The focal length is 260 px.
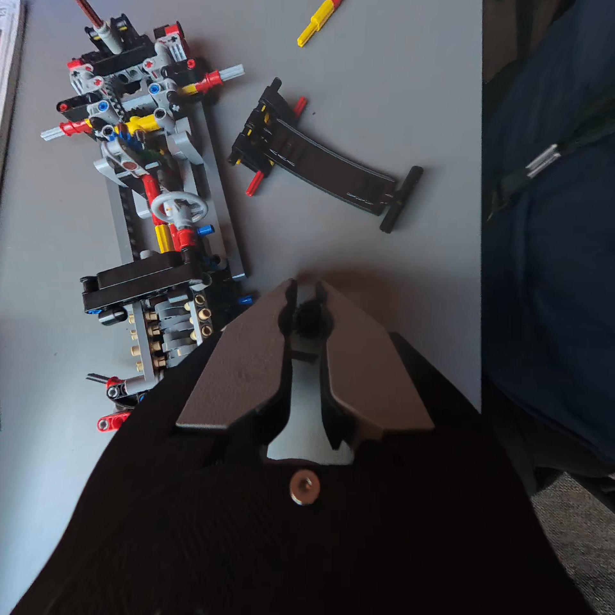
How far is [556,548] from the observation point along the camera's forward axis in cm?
73.0

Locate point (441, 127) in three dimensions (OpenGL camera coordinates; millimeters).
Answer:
(82, 110, -157)

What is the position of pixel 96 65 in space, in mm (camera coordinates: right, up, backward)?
(-125, 144, -153)

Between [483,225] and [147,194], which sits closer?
[147,194]

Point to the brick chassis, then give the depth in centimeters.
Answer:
[156, 206], 11.2 centimeters

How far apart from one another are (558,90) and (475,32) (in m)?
0.06

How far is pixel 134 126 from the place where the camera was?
14.6 cm

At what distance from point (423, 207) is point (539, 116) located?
0.09 metres

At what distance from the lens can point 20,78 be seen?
19.0cm

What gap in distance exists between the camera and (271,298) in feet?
0.38

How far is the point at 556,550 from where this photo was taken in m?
0.73

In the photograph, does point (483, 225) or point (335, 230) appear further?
point (483, 225)

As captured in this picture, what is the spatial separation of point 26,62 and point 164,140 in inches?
5.88

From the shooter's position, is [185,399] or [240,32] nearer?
[185,399]

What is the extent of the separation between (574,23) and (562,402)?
0.769ft

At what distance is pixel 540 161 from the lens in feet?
0.49

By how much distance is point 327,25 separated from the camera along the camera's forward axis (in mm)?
171

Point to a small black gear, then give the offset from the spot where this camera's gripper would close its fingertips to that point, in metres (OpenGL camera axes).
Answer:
(307, 317), offset (0.001, -0.021, 0.000)

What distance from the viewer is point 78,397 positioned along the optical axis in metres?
0.16
